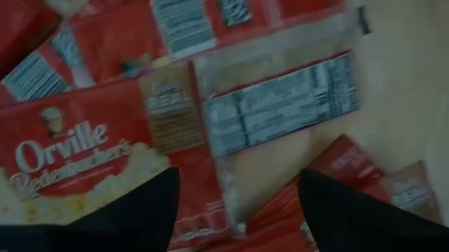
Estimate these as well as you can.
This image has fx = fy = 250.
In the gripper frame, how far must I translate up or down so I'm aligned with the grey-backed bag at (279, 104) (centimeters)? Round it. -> 2 up
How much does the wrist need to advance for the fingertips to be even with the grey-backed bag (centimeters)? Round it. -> 6
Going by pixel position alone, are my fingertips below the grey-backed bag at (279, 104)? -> yes
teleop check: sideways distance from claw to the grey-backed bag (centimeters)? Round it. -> 3 right
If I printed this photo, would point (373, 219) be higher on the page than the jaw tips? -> no
